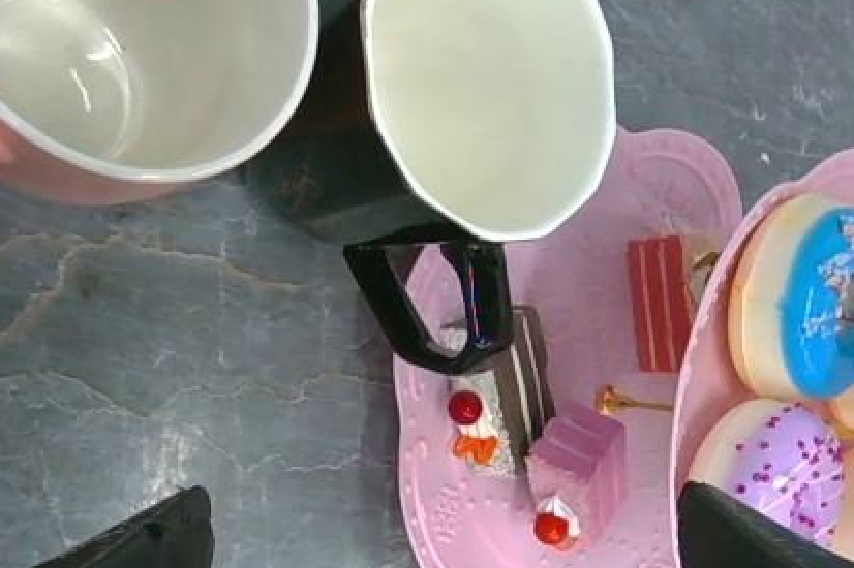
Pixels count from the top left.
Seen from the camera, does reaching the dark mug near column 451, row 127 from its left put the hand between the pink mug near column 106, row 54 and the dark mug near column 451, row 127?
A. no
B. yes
B.

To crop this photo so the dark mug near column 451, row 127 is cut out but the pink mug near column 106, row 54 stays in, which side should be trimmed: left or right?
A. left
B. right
B.

